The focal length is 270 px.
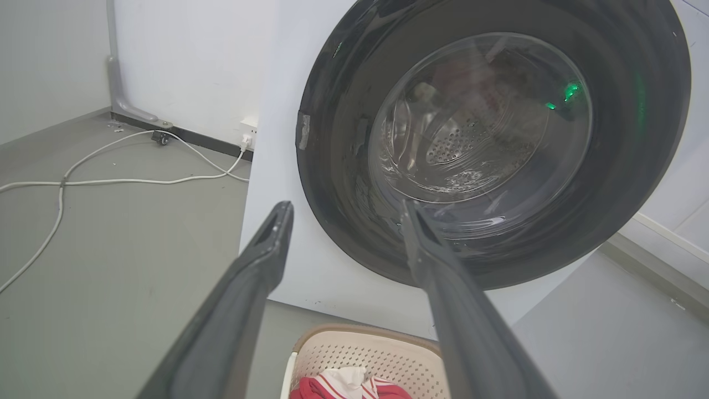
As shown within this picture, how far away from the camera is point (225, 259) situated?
680 millimetres
